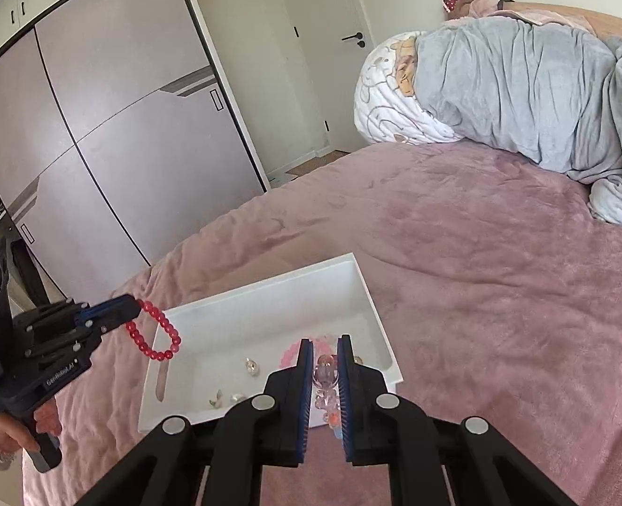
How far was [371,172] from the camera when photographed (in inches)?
28.21

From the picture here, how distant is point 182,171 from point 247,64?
1113mm

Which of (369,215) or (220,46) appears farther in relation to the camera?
(220,46)

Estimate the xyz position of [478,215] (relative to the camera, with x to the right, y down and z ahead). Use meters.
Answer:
(0.326, -0.079, 0.494)

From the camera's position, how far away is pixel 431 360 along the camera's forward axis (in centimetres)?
30.6

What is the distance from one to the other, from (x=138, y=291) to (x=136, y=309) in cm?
45.8

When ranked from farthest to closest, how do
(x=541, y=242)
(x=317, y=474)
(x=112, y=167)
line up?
(x=112, y=167), (x=541, y=242), (x=317, y=474)

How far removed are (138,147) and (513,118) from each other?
5.654 feet

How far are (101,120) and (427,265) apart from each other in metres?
1.74

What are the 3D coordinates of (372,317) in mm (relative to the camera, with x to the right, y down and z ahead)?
(67, 69, 301)

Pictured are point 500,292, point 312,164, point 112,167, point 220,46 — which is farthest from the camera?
point 312,164

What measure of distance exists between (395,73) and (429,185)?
392 mm

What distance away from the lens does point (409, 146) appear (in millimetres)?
795

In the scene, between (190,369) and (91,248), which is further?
(91,248)

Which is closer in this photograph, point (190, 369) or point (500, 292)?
point (500, 292)

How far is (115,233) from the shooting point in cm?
147.1

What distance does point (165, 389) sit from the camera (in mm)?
318

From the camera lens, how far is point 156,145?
4.642 ft

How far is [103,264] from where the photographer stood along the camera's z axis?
4.865 feet

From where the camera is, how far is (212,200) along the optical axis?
172.8cm

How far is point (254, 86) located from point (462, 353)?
2.37 meters

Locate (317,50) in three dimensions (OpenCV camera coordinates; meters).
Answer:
(0.031, -1.625, 1.901)

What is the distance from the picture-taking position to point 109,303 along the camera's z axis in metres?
0.20
